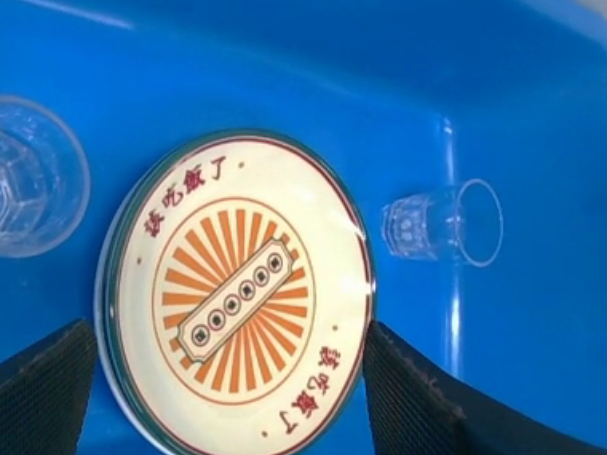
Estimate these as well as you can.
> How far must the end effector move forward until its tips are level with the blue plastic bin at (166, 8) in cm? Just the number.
25.2
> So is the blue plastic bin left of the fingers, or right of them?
left
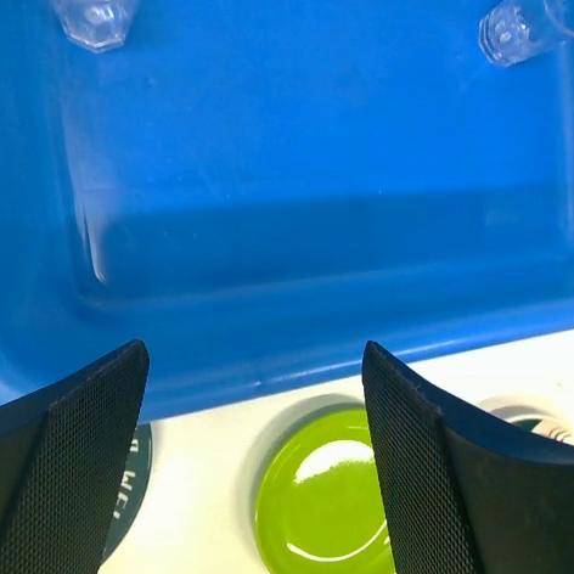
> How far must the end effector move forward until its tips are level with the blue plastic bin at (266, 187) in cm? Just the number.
20.0
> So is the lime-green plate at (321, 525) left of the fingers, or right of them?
right
